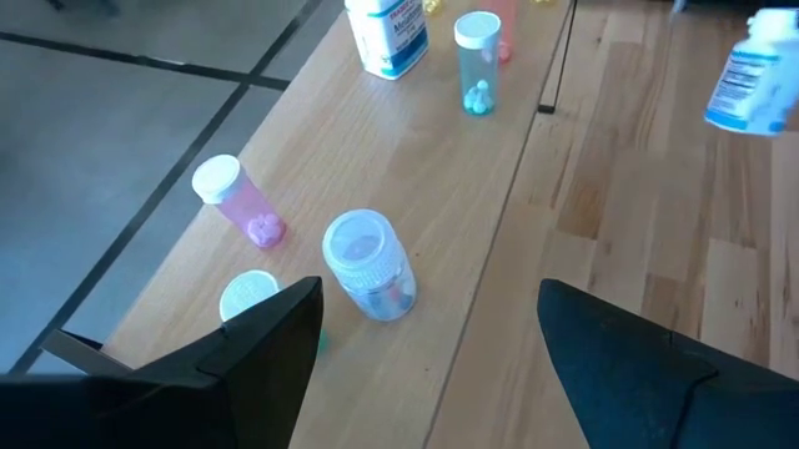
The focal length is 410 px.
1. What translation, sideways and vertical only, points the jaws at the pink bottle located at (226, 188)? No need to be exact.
It needs 10 cm to the left and 1 cm up.
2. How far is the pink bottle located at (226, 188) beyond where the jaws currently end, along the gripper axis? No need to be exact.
10 cm in the pointing direction.
